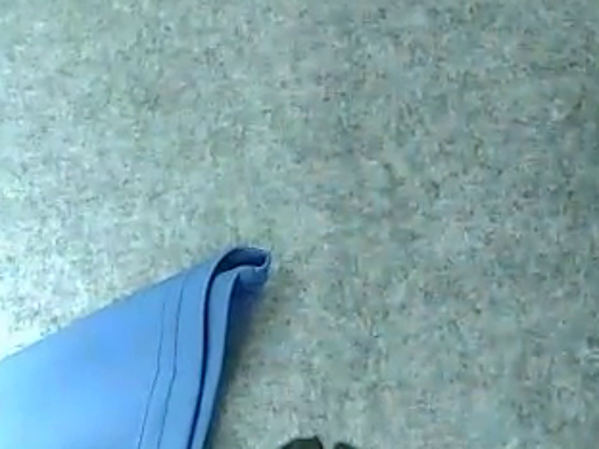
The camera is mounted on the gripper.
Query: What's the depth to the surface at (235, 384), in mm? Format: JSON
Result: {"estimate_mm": 310}
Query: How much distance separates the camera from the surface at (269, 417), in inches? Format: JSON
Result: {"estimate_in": 12.0}
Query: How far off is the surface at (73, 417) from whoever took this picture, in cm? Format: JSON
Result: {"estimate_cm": 31.1}
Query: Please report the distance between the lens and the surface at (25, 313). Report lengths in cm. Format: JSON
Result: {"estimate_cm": 33.4}
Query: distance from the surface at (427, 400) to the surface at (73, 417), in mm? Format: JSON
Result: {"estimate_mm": 126}
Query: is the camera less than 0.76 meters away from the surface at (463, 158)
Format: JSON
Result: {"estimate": true}
